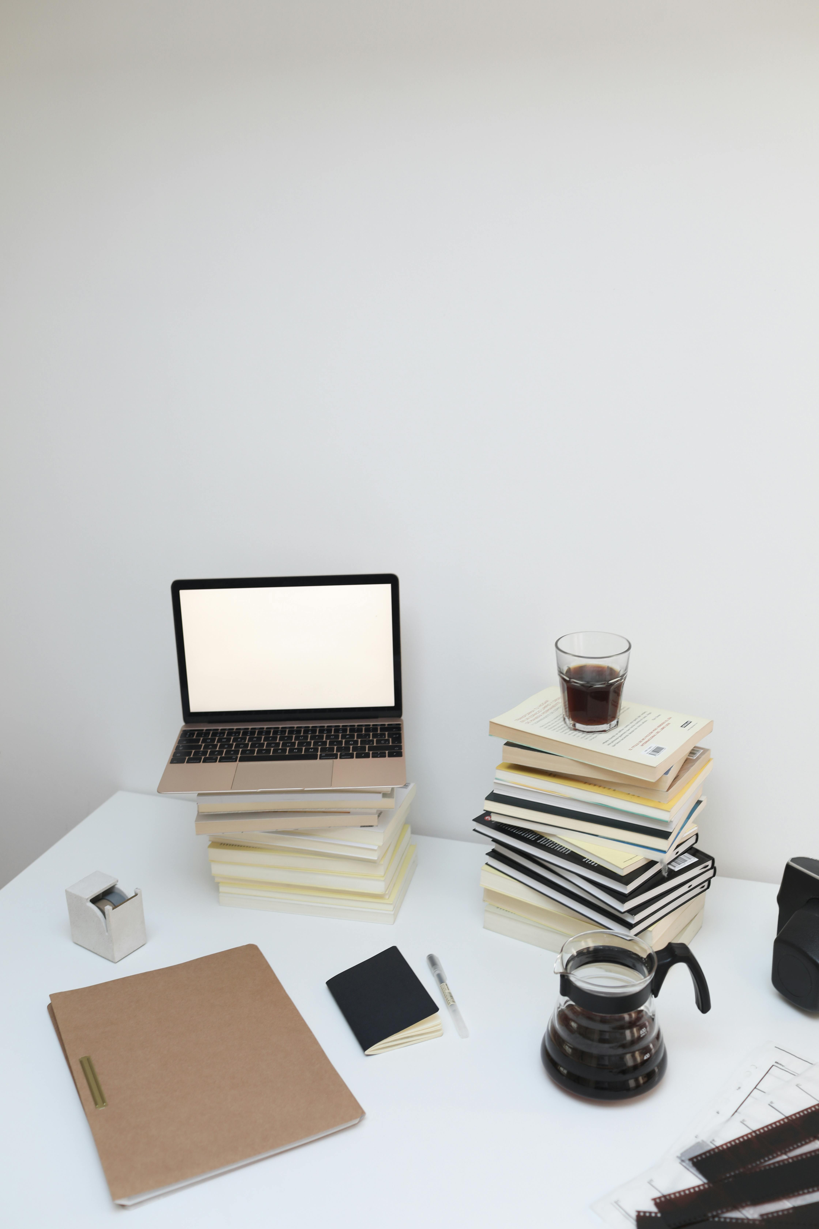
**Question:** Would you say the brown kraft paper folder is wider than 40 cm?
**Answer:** No

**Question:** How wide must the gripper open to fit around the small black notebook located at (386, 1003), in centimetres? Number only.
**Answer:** 8.6

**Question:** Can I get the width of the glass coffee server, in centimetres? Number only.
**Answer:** 14.7

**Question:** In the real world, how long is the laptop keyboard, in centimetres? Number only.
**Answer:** 26.6

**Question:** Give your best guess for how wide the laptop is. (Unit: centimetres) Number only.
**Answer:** 27.1

